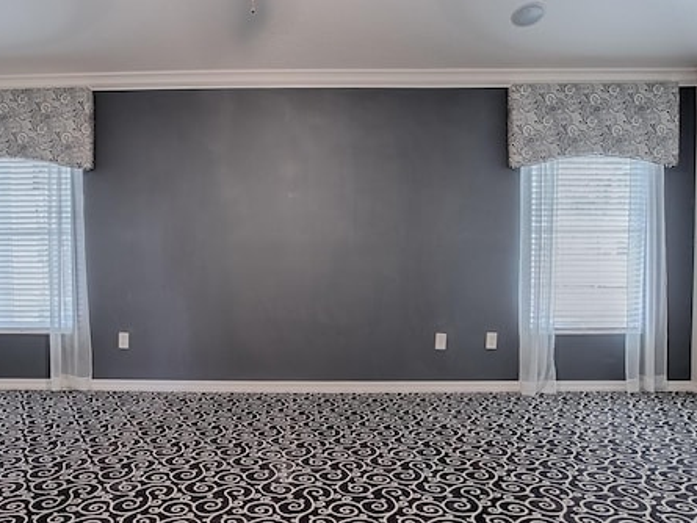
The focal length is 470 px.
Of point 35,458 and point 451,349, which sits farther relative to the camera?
point 451,349

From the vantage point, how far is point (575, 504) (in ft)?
6.83

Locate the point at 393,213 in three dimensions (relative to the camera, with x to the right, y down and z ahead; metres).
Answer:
(0.35, -0.38, 3.87)

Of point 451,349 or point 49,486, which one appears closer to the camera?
point 49,486

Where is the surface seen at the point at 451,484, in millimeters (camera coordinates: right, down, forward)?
(471, 1037, 2213)

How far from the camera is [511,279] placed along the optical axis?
3.92 m

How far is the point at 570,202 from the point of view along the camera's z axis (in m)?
3.93

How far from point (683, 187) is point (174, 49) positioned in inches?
161

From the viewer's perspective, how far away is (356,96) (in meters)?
3.84

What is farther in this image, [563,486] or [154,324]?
[154,324]

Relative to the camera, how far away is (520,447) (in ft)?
8.92

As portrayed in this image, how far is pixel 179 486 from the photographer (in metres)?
2.08

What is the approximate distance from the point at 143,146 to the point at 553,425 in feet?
11.9

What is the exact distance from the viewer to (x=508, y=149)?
388cm

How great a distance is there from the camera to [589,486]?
227cm

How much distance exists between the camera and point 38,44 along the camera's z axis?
3.22m

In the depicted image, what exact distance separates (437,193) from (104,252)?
2.76m

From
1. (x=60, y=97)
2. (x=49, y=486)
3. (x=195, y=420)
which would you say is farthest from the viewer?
(x=60, y=97)

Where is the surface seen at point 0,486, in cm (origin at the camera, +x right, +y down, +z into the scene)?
(-160, 103, 201)

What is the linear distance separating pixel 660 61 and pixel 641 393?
2.55 meters

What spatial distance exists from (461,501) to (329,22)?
9.71 ft

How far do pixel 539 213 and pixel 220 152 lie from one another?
2587 millimetres

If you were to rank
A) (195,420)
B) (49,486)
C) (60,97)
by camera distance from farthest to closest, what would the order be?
(60,97), (195,420), (49,486)
